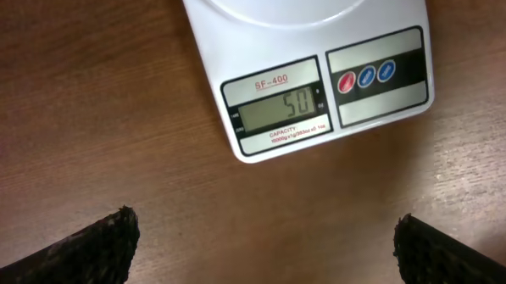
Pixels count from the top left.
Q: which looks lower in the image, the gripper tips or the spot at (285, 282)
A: The spot at (285, 282)
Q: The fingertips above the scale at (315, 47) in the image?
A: No
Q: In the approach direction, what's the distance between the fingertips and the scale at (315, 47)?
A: 4.6 inches
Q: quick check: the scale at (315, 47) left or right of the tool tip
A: Right
